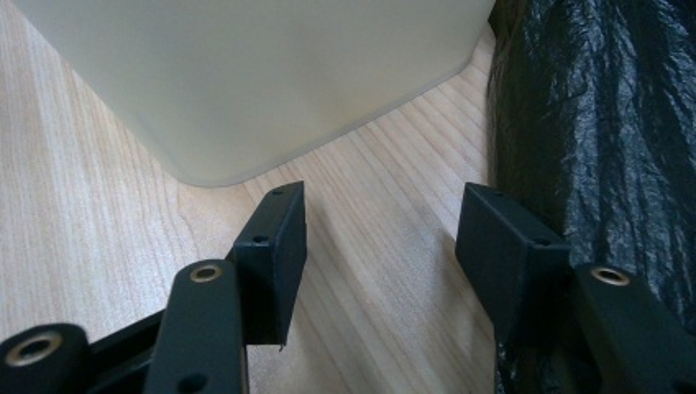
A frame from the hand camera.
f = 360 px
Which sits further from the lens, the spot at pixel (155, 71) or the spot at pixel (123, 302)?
the spot at pixel (123, 302)
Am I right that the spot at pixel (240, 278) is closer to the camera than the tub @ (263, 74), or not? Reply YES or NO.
YES
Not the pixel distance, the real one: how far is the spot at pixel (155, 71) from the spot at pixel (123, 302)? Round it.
7 cm
